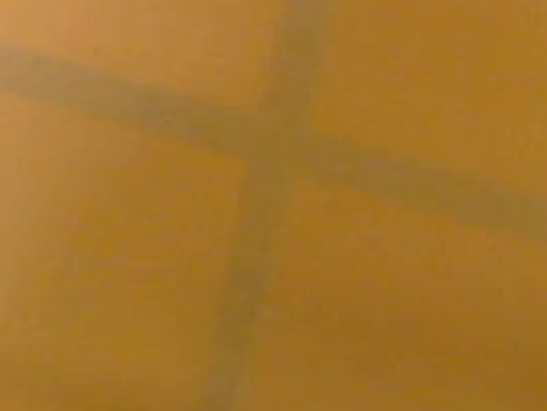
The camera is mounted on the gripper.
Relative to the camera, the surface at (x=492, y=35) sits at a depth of 7.0 cm.
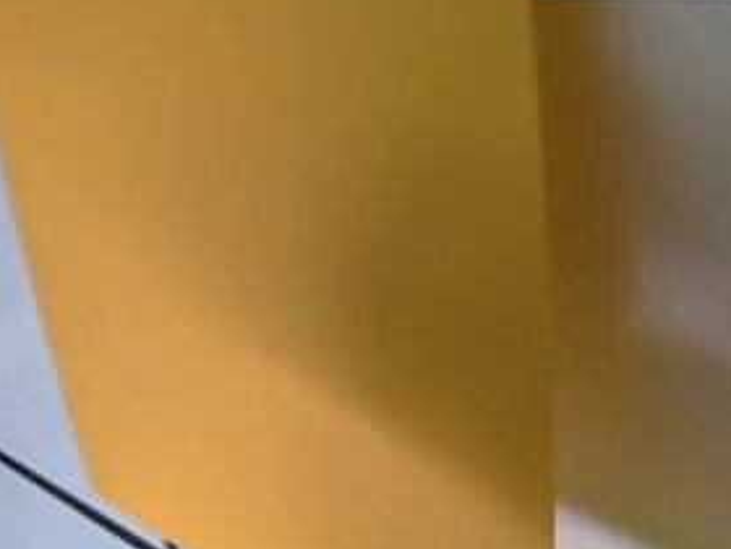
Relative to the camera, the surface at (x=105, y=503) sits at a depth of 18.4 cm.
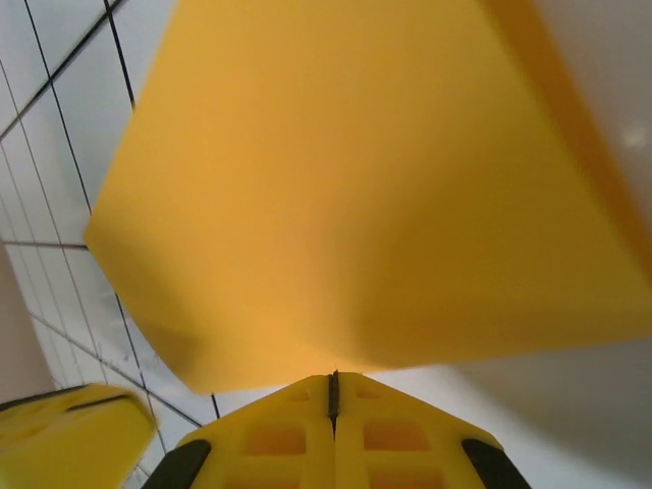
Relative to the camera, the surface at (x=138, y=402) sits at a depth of 12.7 cm.
